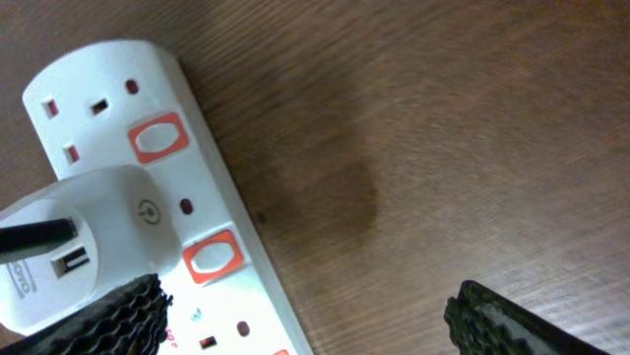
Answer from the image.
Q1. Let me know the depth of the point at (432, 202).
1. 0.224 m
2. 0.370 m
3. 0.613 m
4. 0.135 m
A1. 4

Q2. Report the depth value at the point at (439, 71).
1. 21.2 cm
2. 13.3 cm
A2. 2

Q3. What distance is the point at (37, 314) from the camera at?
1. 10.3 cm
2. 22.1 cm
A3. 1

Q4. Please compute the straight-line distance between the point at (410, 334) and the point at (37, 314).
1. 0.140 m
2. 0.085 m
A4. 1

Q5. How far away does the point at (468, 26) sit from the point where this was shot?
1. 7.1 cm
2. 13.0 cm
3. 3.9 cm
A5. 2

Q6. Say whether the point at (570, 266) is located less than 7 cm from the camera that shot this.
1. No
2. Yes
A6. 1

